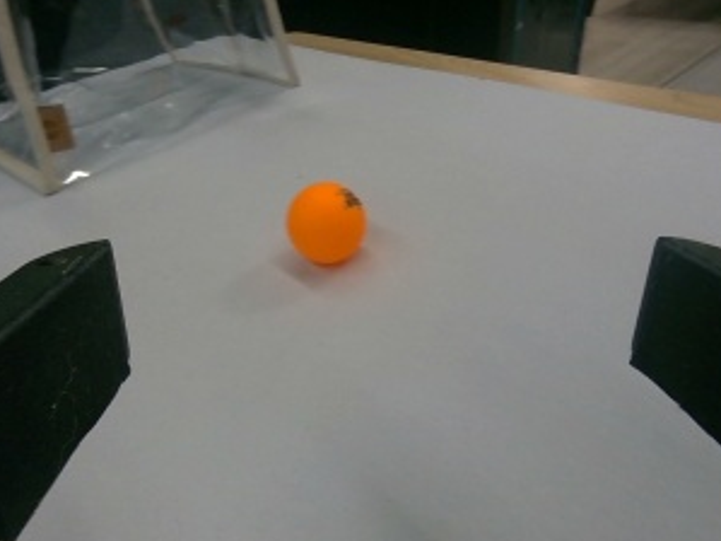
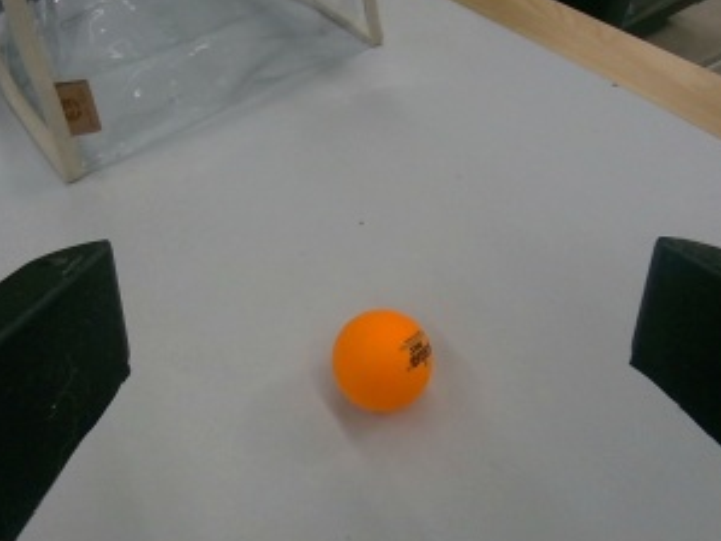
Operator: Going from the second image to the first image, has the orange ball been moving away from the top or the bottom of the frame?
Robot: the bottom
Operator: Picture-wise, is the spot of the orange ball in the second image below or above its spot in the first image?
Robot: below
